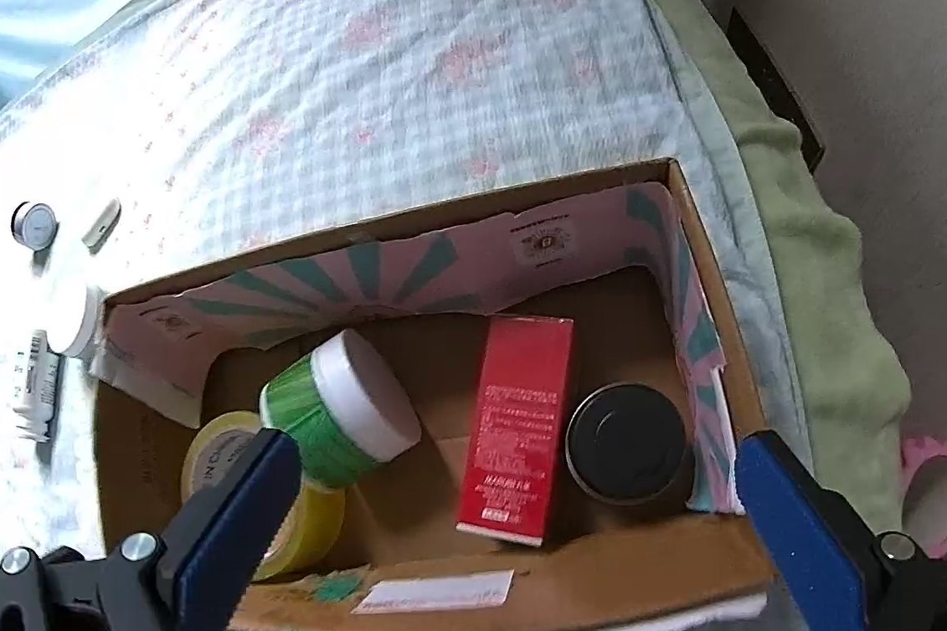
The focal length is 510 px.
(1) If the image is cropped to the columns between its right edge and the black-lidded jar's center, is the yellow tape roll's center inside the crop?
Solution: No
(2) To group a napkin with the yellow tape roll, which side of the photo, left or right, should it be placed on?
Solution: Left
(3) To centre the black-lidded jar in view, should the wrist camera pan left or right?
Solution: Right
